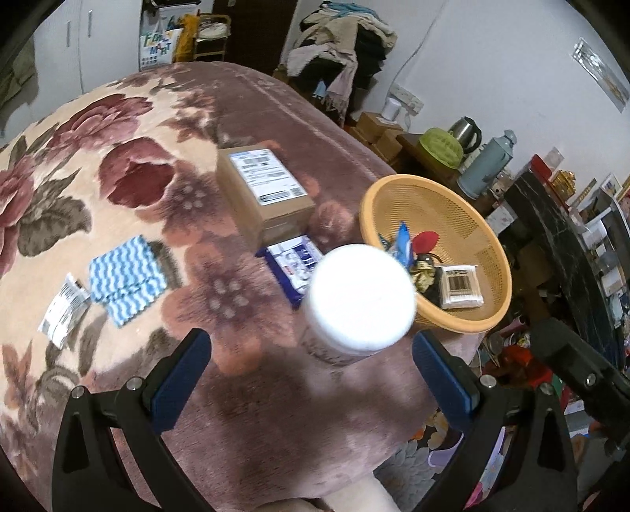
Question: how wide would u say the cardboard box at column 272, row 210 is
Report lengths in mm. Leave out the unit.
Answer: 109

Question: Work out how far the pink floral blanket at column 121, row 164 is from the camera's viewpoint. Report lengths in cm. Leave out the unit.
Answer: 35.4

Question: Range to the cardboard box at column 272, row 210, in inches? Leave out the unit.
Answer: 12.2

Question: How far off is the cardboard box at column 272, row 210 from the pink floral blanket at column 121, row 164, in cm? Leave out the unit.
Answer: 37.4

